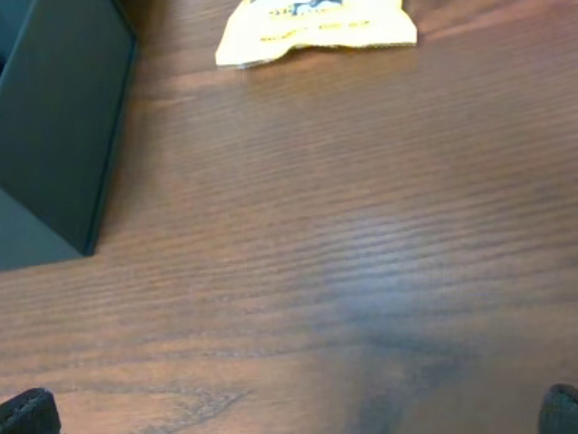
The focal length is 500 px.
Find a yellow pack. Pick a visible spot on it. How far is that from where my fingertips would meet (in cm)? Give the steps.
Where the fingertips would meet: pixel (290, 427), depth ≈ 9.5 cm
Yellow pack: pixel (307, 8), depth ≈ 27.6 cm
Ahead = object depth − fingertip depth = 27.6 − 9.5 = 18.1 cm
Right of the fingertips ≈ 0.9 cm
Down from the fingertips ≈ -16.6 cm
Total distance = √(ahead² + right² + down²) = √(18.1² + 0.9² + (-16.6)²) = 24.6 cm
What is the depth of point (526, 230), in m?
0.203
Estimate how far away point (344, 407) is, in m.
0.186
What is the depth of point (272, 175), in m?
0.251
